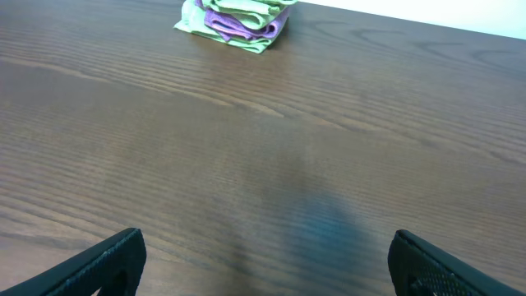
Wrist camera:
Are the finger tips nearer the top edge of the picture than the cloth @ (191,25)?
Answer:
no
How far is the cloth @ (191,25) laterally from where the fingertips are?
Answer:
11.6 cm left
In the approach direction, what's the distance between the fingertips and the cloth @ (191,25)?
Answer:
approximately 38.8 cm
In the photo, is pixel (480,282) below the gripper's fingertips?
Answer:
yes
